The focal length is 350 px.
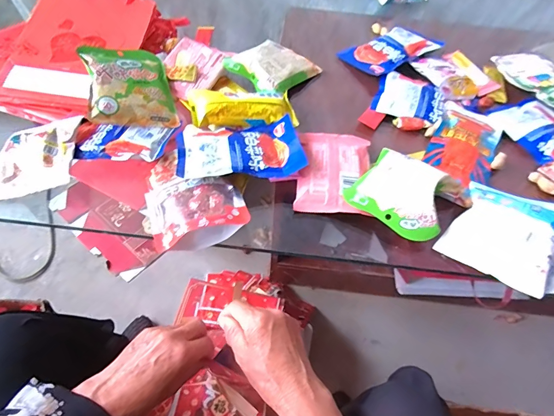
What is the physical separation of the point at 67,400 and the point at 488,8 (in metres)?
1.181

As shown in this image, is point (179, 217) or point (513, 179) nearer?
point (179, 217)

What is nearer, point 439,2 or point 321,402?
point 321,402

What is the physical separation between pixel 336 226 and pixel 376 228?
93 millimetres

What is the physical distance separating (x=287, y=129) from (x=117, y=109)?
25.2cm

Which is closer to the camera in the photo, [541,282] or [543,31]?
[541,282]

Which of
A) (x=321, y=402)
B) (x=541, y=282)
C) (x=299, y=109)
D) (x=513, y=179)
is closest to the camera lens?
(x=321, y=402)

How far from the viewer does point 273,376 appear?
336 mm

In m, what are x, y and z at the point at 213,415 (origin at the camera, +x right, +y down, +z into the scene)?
(-0.104, 0.338, 0.572)

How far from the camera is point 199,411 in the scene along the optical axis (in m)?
0.575

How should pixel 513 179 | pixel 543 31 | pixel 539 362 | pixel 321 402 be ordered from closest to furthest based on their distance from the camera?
pixel 321 402 → pixel 513 179 → pixel 539 362 → pixel 543 31

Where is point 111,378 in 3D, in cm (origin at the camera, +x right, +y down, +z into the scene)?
(-16.8, 17.2, 35.7)

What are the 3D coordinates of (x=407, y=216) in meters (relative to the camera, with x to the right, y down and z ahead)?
(0.163, 0.011, 0.440)

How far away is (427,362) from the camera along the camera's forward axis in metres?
0.870

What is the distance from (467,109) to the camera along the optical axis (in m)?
0.614

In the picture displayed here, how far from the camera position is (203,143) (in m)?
0.488

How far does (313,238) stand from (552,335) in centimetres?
62.7

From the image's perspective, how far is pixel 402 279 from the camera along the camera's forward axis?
79.2 cm

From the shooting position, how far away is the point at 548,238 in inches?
15.83

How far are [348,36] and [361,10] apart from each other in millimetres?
99

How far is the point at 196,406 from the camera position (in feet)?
1.899

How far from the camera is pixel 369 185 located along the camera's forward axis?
0.464 metres

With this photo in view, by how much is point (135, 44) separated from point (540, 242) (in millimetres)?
679
